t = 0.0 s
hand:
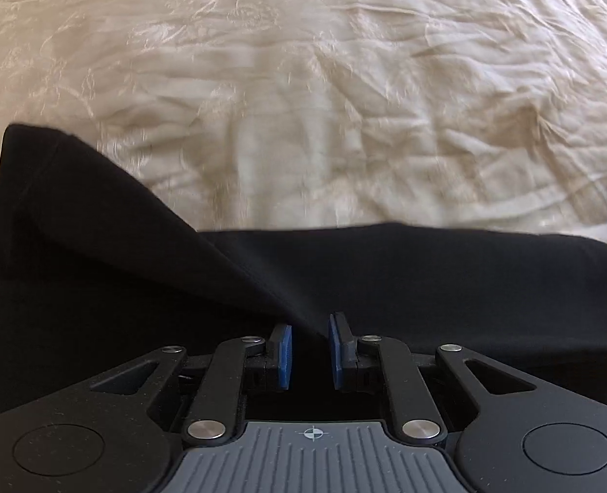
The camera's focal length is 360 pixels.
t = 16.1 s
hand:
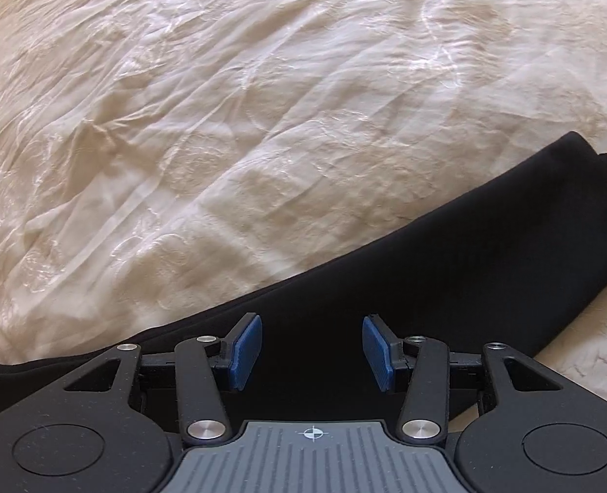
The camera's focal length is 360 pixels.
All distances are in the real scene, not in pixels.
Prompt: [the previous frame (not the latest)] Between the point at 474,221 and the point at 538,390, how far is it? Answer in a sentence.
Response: I get 7.8 inches.

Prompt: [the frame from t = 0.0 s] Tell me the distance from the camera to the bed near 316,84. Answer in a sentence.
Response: It's about 10.5 inches away.

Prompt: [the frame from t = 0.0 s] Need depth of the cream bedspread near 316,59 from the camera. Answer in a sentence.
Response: It's about 10.8 inches away.

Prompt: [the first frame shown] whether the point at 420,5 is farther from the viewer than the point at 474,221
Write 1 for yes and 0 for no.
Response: 1

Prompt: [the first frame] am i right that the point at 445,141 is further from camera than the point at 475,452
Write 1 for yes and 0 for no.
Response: 1

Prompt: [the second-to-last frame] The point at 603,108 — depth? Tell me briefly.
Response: Depth: 11.4 inches.

